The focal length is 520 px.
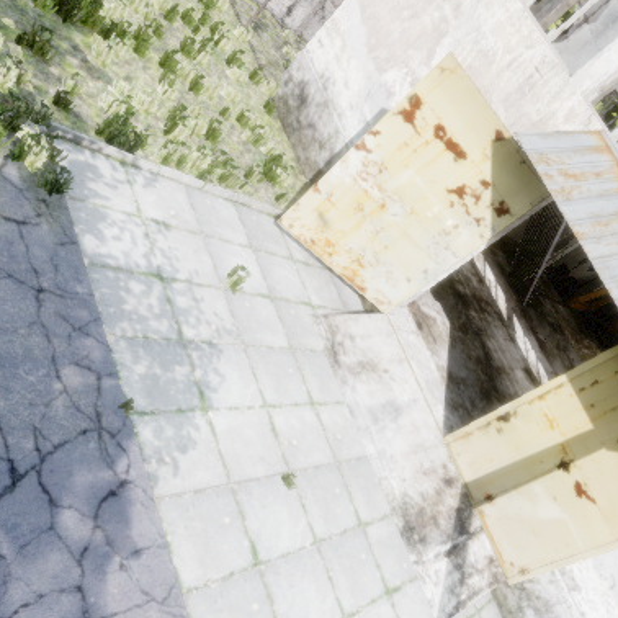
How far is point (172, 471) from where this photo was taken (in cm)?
588

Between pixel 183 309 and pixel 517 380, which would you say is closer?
pixel 183 309

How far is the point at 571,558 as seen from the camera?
7581mm

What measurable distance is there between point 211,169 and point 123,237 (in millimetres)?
2825

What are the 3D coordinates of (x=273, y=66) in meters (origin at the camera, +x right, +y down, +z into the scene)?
(-0.76, -6.22, 15.11)

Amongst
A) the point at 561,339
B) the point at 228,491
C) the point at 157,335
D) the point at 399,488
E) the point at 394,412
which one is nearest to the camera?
the point at 228,491

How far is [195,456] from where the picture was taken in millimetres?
6184

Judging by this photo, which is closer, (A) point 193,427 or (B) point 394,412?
(A) point 193,427

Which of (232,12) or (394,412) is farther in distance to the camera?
(232,12)

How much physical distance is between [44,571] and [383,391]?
19.9 feet

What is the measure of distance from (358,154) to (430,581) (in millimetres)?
6850

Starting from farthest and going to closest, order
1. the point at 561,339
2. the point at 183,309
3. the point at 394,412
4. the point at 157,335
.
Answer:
the point at 561,339, the point at 394,412, the point at 183,309, the point at 157,335

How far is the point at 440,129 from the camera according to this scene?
8.32 m

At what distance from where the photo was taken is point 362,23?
471 inches

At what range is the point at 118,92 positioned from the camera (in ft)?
30.5

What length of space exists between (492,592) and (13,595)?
7.47 meters

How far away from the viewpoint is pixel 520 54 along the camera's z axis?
941cm

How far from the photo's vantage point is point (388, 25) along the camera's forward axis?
1149 centimetres

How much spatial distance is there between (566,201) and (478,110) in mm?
2027

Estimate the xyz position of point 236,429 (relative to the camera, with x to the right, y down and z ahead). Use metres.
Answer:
(-0.91, 1.58, 6.83)

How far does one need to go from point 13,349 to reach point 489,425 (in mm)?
7081

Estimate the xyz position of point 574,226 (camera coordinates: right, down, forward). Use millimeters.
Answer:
(3623, -1116, 6867)

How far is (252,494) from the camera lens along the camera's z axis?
20.9ft
